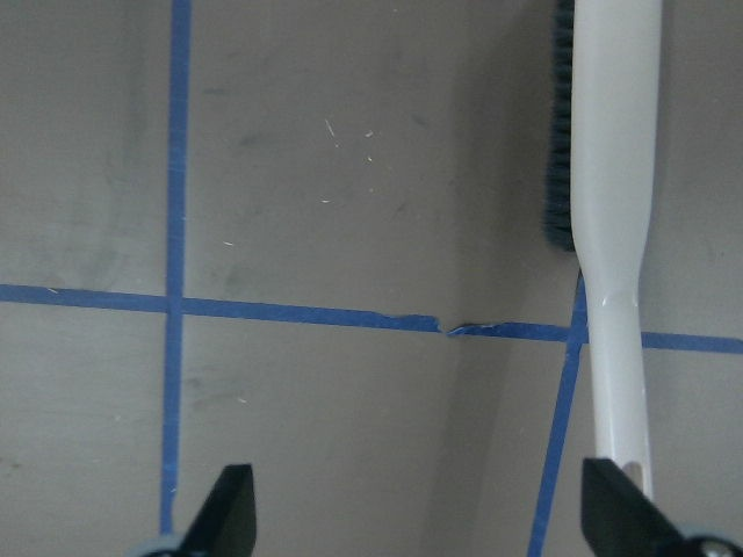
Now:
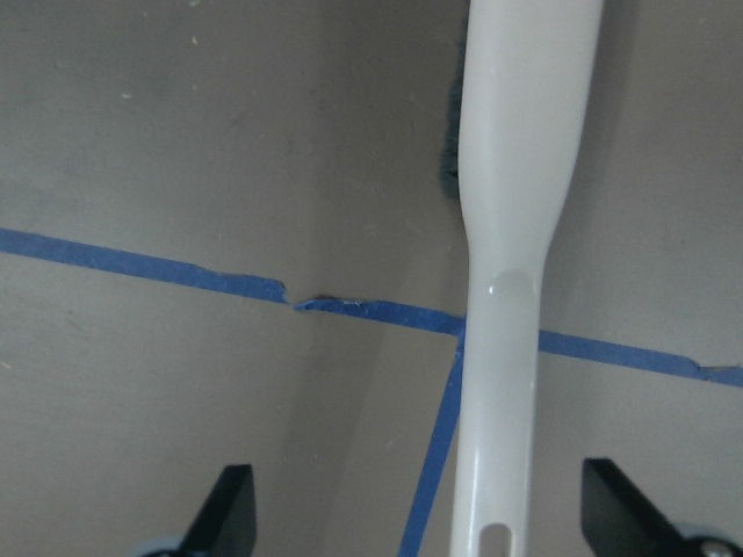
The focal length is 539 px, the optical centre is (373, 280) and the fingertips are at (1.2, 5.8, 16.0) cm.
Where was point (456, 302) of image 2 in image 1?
[563, 317]
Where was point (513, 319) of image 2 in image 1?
[622, 325]
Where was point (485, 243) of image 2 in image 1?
[596, 275]
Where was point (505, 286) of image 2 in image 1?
[613, 303]
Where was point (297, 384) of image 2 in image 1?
[452, 391]
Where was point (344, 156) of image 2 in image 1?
[475, 223]
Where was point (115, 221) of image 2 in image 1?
[319, 288]
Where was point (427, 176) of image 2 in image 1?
[535, 230]
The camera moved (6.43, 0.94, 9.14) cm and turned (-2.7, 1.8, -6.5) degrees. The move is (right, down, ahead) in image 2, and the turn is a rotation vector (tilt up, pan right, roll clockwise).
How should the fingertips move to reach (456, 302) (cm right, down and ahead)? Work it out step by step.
In image 1: (563, 317)
Lens distortion: small
Corrected for the turn = (563, 317) rotated by (2.7, -1.8, 6.5) degrees = (540, 311)
Shift in x = 540 − 456 = 84 px
Pixels from centre = 540 − 373 = 167 px
Depth = (focal length × move right − pixels from centre × move ahead) ÷ shift = (539 × 6.43 − 167 × 9.14) ÷ 84 = (3465.77 − 1526.38) ÷ 84 = 1939.39 ÷ 84 = 23.1 cm
Right of the camera = (x − centre x) × depth ÷ focal length = (456 − 373) × 23.1 ÷ 539 = 3.6 cm
Down from the camera = (y − centre y) × depth ÷ focal length = (302 − 280) × 23.1 ÷ 539 = 0.9 cm
Offset = (right, down, depth) − fingertips = (3.6, 0.9, 23.1) − (1.2, 5.8, 16.0) = (2.4, -4.9, 7.1) cm
Between the fingers? no
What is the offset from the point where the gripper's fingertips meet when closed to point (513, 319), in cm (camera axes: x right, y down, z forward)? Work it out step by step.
In image 1: (622, 325)
Lens distortion: small
Corrected for the turn = (622, 325) rotated by (2.7, -1.8, 6.5) degrees = (596, 326)
Shift in x = 596 − 513 = 83 px
Pixels from centre = 596 − 373 = 223 px
Depth = (focal length × move right − pixels from centre × move ahead) ÷ shift = (539 × 6.43 − 223 × 9.14) ÷ 83 = (3465.77 − 2038.22) ÷ 83 = 1427.55 ÷ 83 = 17.2 cm
Right of the camera = (x − centre x) × depth ÷ focal length = (513 − 373) × 17.2 ÷ 539 = 4.5 cm
Down from the camera = (y − centre y) × depth ÷ focal length = (319 − 280) × 17.2 ÷ 539 = 1.2 cm
Offset = (right, down, depth) − fingertips = (4.5, 1.2, 17.2) − (1.2, 5.8, 16.0) = (3.3, -4.6, 1.2) cm
Between the fingers? no
